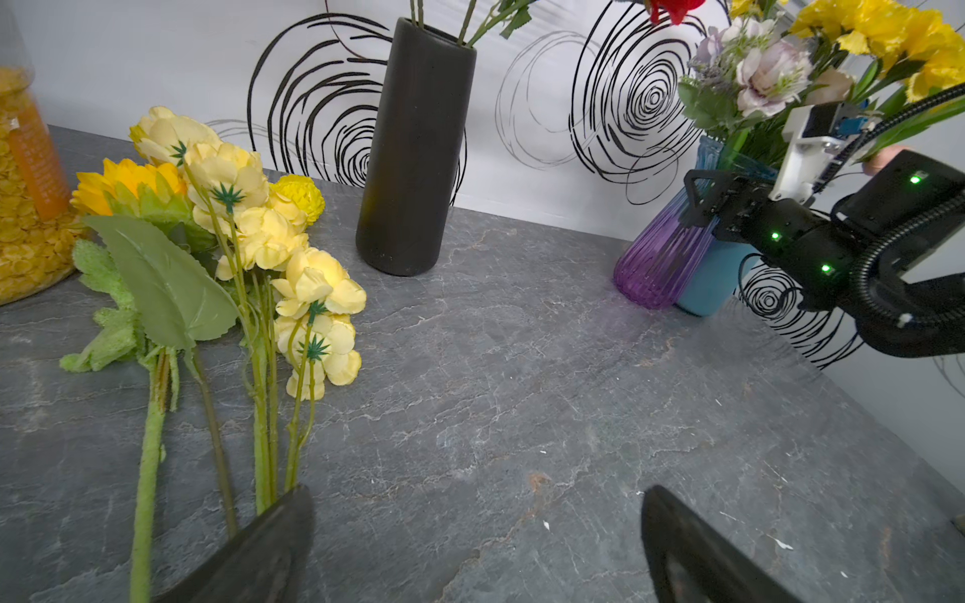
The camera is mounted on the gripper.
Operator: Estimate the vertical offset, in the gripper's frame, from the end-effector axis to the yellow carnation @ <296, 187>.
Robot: 3.0 cm up
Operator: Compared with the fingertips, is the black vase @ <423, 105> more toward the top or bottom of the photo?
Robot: top
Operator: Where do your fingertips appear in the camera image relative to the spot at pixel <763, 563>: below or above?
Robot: above
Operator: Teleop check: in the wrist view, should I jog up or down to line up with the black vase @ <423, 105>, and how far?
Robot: 10.0 cm up
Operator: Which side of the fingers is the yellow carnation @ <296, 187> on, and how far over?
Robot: 19.7 cm to the left
